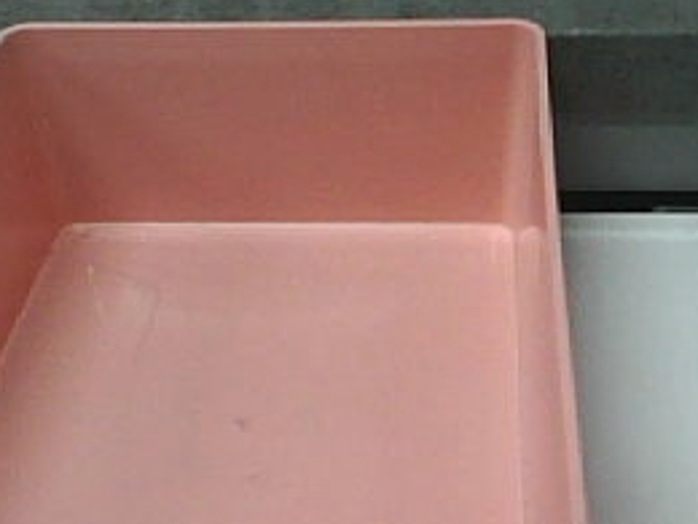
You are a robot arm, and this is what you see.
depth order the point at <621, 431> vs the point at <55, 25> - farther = point at <55, 25>
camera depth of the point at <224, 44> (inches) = 22.9
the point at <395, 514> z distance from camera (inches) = 18.5
